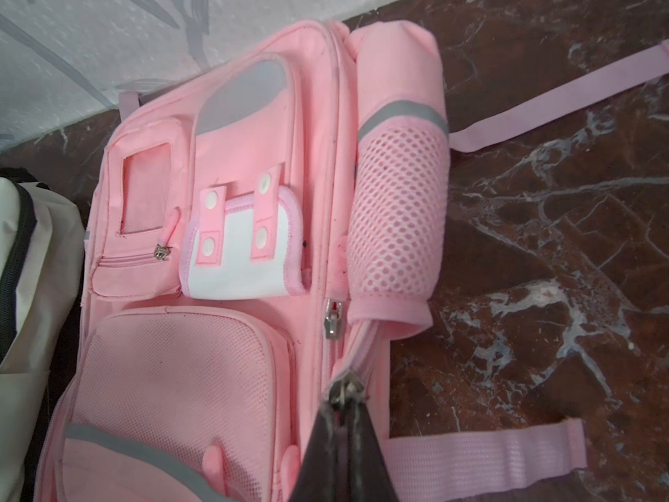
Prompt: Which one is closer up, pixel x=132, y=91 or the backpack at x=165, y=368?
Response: The backpack at x=165, y=368 is nearer.

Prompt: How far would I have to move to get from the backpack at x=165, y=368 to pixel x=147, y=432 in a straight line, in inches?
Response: I get 1.6 inches.

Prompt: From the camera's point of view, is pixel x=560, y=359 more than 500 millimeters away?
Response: nope

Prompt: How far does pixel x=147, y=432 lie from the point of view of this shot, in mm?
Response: 195 millimeters.

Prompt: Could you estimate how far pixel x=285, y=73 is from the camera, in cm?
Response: 17.5 centimeters or so.

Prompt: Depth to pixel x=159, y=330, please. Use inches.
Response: Depth: 8.1 inches.

